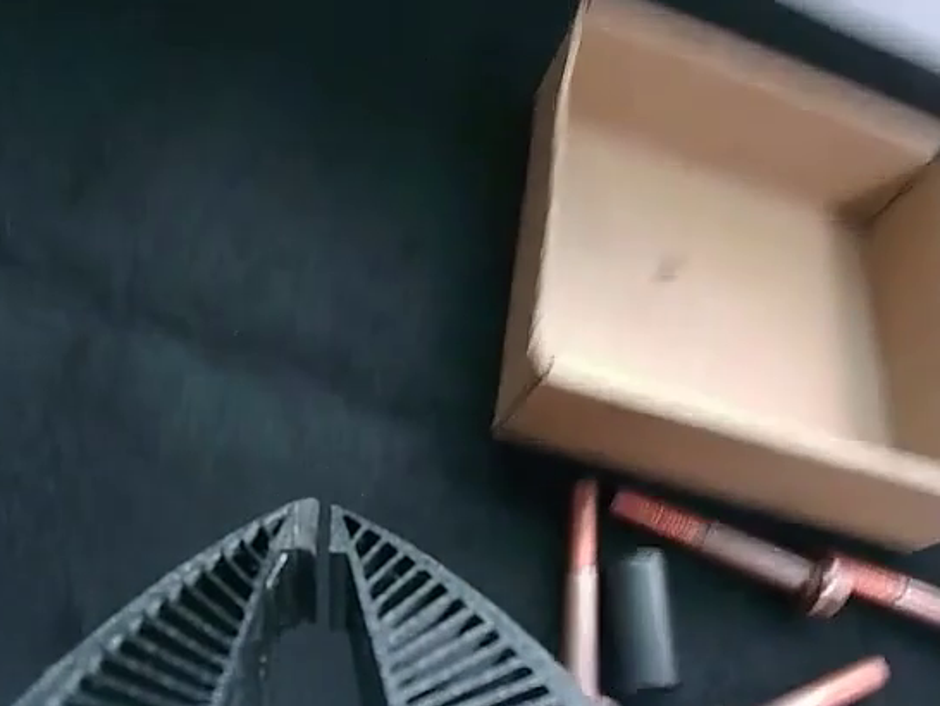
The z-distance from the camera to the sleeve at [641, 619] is 19.6 cm.
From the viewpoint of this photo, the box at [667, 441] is 20.4 cm away.
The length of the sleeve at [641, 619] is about 3.3 cm.
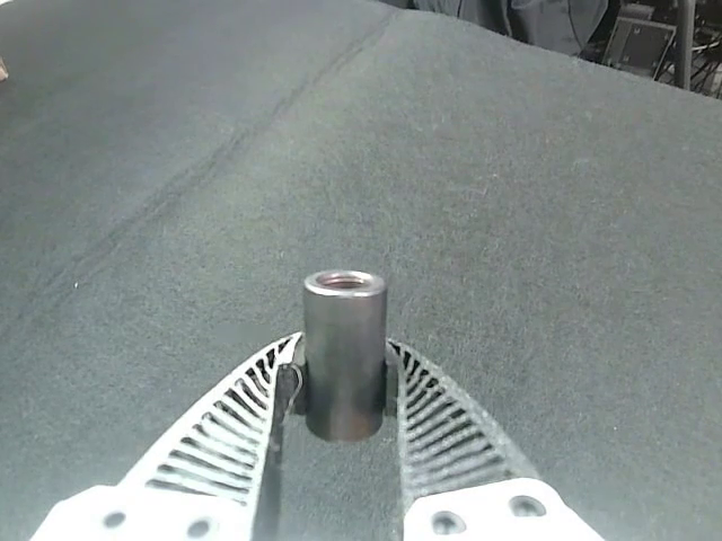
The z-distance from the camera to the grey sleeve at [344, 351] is 11.6 cm.
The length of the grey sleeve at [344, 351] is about 4.1 cm.
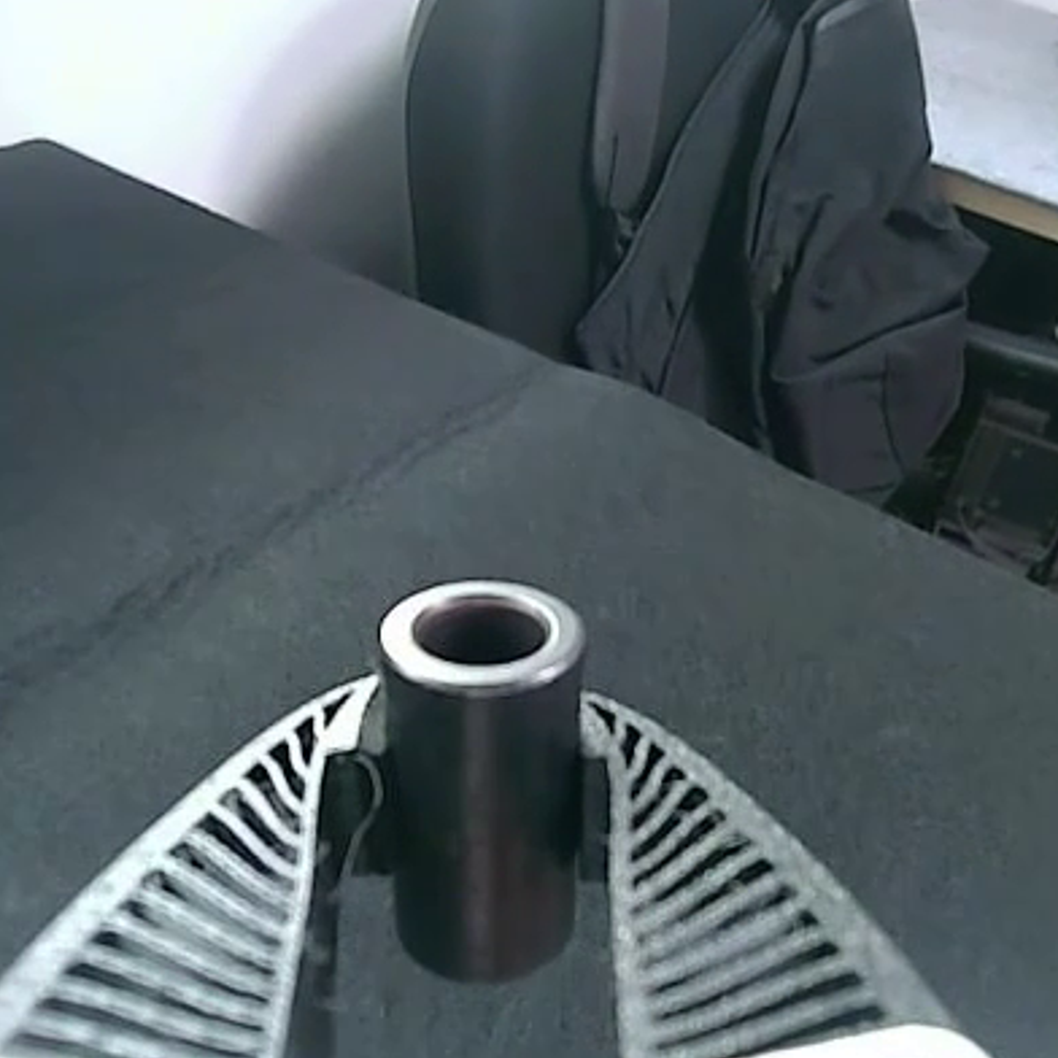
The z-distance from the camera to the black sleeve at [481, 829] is 11.8 cm.
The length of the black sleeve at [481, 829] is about 4.1 cm.
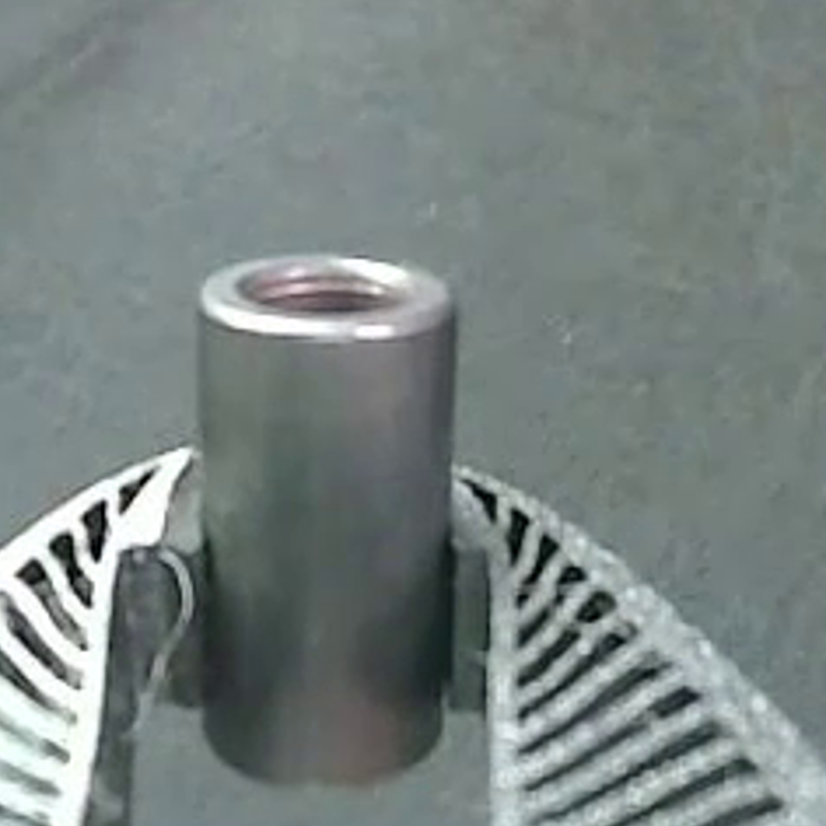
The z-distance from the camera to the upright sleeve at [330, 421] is 11.5 cm.
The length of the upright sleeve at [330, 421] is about 4.0 cm.
